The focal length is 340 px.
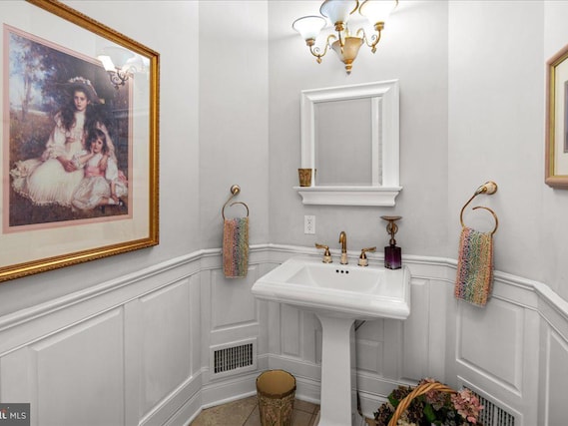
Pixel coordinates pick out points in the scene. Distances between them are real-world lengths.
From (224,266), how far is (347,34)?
1.49 meters

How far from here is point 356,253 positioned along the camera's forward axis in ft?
6.62

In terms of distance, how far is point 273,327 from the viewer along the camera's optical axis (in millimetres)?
2240

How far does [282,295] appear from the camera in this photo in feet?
5.08

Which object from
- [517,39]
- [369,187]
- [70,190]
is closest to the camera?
[70,190]

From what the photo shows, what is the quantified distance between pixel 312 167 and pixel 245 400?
1.52 meters

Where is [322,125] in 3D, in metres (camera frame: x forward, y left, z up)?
(2.05, -0.23, 0.53)

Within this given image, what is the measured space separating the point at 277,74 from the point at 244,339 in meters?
1.70

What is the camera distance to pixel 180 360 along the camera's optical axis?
6.17 ft

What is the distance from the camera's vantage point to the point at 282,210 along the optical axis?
7.20 ft

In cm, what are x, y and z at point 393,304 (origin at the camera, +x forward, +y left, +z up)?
(138, -44, -37)

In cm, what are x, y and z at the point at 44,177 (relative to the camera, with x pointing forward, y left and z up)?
(114, 81, 12)

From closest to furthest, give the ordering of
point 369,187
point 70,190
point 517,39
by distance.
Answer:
point 70,190 → point 517,39 → point 369,187

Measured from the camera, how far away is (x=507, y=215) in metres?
1.56

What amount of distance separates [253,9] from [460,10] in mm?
1178

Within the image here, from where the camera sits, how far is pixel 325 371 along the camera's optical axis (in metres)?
1.72

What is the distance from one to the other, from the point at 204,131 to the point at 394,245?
1268mm

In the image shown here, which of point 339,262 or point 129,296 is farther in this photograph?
point 339,262

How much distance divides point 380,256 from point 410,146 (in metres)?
0.64

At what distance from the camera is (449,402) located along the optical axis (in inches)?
64.4

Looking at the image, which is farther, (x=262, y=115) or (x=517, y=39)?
(x=262, y=115)

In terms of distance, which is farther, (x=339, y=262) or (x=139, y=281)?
(x=339, y=262)

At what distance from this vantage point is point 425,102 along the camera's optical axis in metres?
1.85
